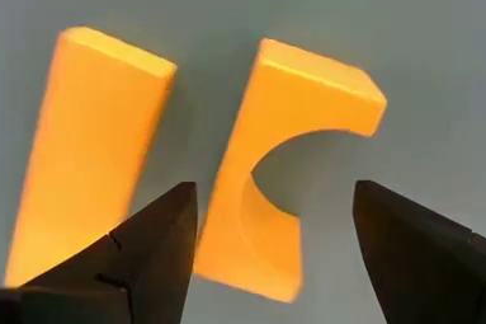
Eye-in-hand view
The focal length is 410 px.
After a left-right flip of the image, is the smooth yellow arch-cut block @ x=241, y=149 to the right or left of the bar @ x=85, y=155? left
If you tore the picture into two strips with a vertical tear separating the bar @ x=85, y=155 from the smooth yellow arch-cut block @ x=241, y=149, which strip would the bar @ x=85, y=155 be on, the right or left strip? left
